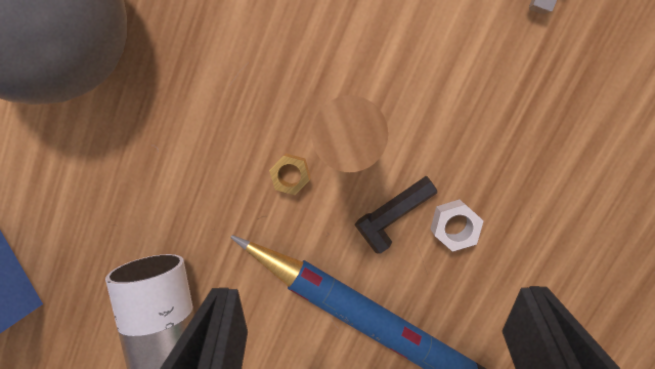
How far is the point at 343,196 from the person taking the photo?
0.642 ft

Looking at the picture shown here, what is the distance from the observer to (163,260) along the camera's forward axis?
196 mm

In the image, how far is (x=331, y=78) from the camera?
0.18 metres

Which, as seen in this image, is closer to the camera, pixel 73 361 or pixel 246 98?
pixel 246 98

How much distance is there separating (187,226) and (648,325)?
0.23 meters

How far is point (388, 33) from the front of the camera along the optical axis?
0.592ft

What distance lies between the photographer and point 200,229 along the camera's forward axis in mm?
202

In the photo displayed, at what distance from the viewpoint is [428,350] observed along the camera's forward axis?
19.4cm

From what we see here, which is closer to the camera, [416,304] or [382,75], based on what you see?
[382,75]

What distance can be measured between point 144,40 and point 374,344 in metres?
0.18

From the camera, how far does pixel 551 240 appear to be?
0.20 meters

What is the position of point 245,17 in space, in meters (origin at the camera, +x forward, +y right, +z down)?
(0.181, -0.036, -0.072)

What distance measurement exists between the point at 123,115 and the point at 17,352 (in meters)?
0.14

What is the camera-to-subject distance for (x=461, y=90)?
18.4cm

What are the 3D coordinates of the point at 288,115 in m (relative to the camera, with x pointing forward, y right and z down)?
(0.189, -0.018, -0.031)

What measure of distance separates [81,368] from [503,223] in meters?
0.23
